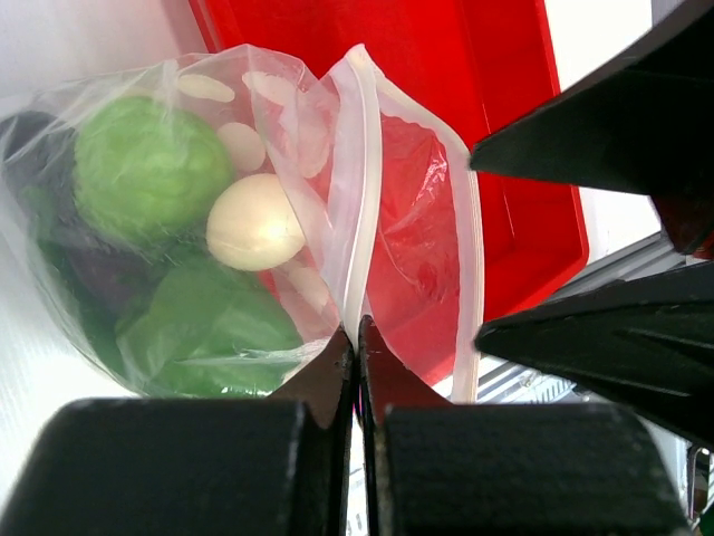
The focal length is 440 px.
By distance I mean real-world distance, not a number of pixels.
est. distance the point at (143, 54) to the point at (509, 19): 31 centimeters
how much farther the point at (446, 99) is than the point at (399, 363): 32 centimeters
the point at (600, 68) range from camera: 17 centimeters
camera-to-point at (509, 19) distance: 40 centimeters
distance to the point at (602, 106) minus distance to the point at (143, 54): -12 centimeters
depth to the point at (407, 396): 8 centimeters
